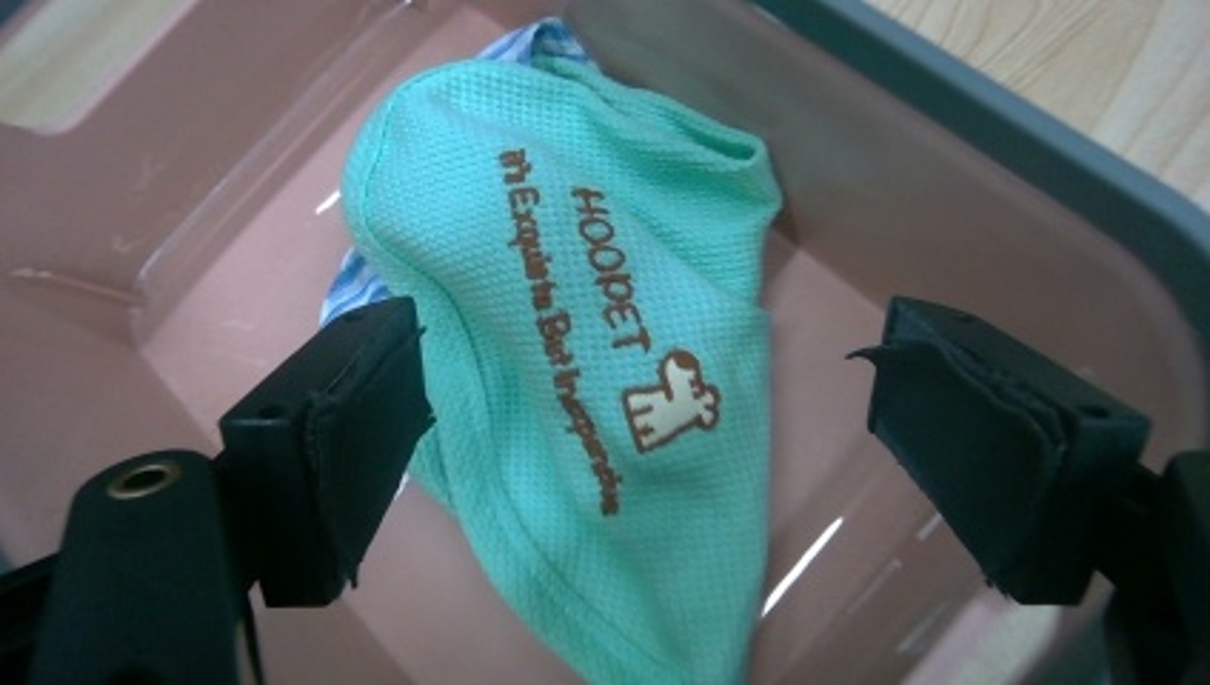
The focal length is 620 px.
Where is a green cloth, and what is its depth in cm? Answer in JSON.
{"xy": [560, 206], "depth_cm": 15.4}
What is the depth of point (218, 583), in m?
0.054
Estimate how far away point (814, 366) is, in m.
0.181
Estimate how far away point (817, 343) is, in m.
0.182
